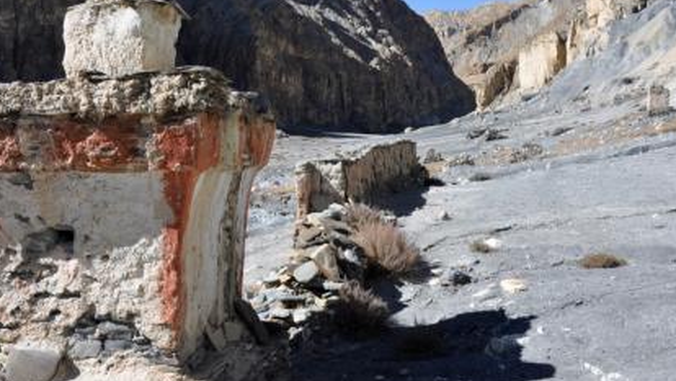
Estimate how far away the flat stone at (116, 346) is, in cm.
422.3
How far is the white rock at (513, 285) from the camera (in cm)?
725.4
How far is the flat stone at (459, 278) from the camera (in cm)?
788.3
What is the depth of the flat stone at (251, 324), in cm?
529.3
